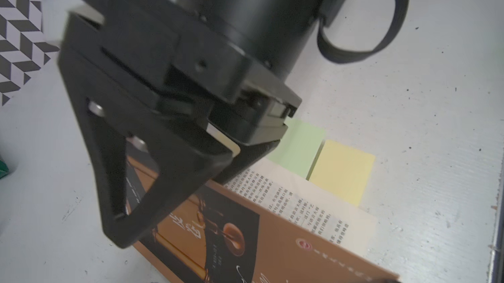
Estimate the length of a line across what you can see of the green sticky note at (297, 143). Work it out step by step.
Actual size ≈ 5.7 cm
Edges: (285, 168), (309, 123)
Size in the image = √((309 - 285)² + (168 - 123)²) = 51 px
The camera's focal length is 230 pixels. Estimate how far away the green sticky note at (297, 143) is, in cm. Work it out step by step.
Distance from the camera = focal length × actual size / size in the image = 230 × 5.7 / 51 = 25.7 cm
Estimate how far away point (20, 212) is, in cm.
29.6
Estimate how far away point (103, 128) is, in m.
0.089
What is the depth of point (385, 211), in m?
0.209
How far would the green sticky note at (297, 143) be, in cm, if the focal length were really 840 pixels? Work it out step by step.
Distance from the camera = focal length × actual size / size in the image = 840 × 5.7 / 51 = 93.9 cm
